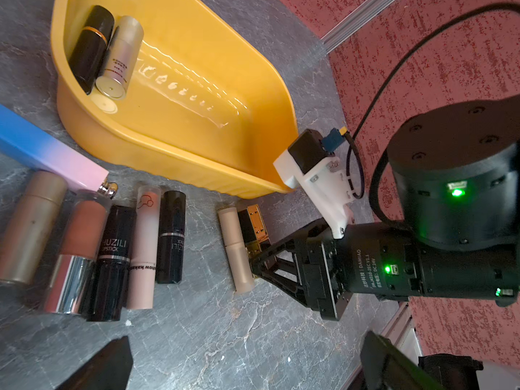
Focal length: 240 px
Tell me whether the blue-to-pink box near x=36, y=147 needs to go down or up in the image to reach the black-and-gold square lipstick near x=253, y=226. down
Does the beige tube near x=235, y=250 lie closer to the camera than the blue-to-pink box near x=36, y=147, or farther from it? farther
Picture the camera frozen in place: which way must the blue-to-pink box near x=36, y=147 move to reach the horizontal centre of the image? right
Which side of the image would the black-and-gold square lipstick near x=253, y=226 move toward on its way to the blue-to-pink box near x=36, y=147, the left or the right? left
